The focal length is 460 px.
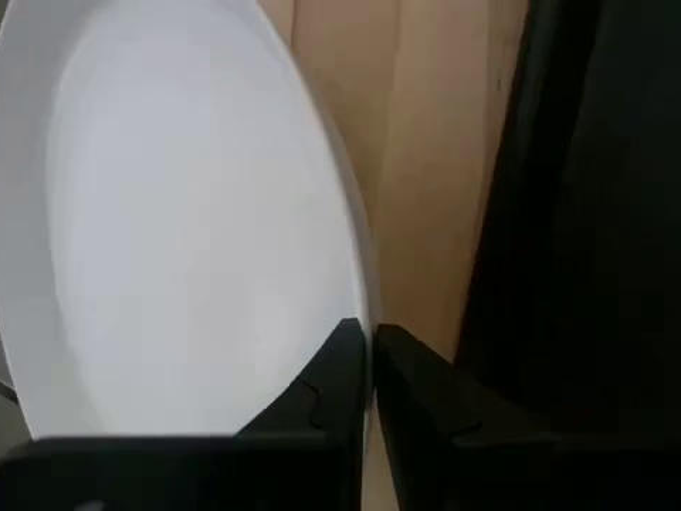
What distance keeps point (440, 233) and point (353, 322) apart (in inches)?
4.32

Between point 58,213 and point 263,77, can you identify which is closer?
point 263,77

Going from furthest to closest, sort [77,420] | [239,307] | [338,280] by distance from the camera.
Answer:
[77,420]
[239,307]
[338,280]

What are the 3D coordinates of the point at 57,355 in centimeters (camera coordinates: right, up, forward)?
(-14.0, -4.9, 22.1)

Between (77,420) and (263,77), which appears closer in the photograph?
(263,77)

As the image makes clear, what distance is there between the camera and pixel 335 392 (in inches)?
2.72

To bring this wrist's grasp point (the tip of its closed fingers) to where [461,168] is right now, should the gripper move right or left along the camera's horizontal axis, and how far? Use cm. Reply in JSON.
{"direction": "right", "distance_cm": 4.4}

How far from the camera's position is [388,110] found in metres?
0.21

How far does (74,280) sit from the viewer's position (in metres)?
0.23

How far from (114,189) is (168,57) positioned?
70 mm

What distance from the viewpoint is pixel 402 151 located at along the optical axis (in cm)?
20.7

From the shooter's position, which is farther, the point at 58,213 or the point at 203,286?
the point at 58,213

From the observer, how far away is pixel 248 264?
163mm

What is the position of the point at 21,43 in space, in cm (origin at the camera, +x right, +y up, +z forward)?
(-13.1, 8.7, 18.4)

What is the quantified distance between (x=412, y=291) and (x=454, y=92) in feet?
0.29

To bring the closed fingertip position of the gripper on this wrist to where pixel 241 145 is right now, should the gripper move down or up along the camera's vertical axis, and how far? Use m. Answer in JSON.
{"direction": "up", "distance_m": 0.057}

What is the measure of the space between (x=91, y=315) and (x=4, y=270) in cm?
4.7

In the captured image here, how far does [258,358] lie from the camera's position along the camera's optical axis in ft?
0.53

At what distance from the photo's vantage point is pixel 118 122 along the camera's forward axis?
7.61 inches

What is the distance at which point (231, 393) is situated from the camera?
16.9cm

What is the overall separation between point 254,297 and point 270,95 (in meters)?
0.07

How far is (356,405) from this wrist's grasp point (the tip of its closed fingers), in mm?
43

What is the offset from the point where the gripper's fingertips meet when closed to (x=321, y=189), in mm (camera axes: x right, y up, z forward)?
(-13, 39, 25)

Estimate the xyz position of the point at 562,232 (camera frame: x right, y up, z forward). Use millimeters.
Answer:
(86, 9, 181)

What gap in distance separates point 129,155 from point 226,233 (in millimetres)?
65

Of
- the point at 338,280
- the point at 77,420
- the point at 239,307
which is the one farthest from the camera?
the point at 77,420

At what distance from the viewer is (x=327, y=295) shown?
13.8cm
